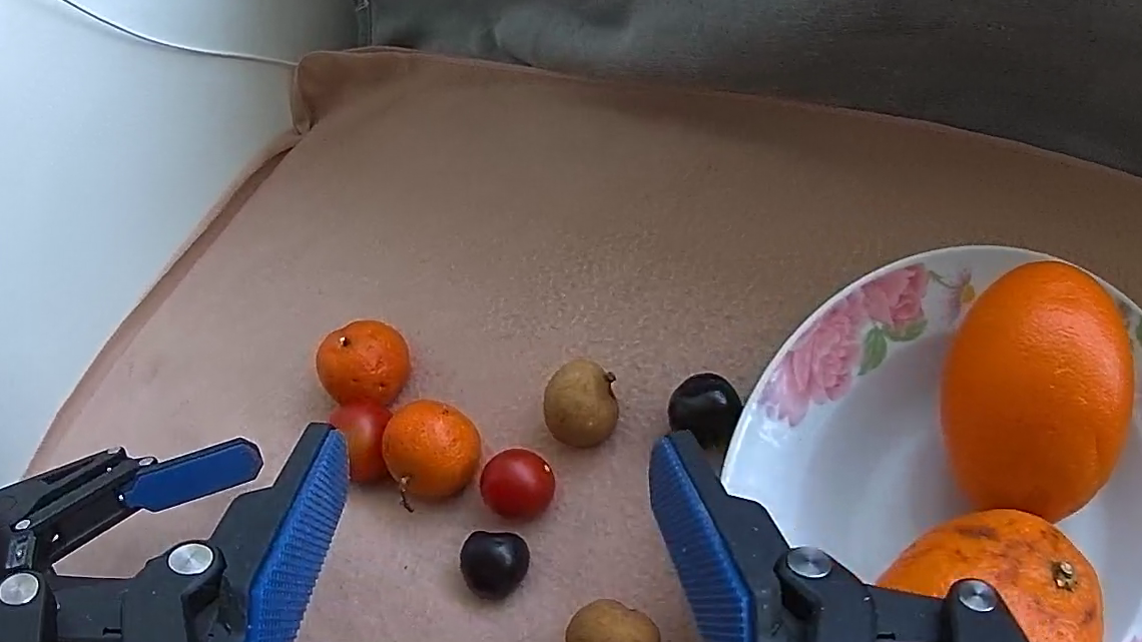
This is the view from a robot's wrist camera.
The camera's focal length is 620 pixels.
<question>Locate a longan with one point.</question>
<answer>(612, 639)</answer>
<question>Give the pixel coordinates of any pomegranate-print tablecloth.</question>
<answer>I can't see the pomegranate-print tablecloth here.</answer>
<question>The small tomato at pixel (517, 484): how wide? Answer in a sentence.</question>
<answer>In reality, the small tomato at pixel (517, 484) is 26 mm wide.</answer>
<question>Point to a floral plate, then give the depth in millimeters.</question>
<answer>(820, 352), 173 mm</answer>
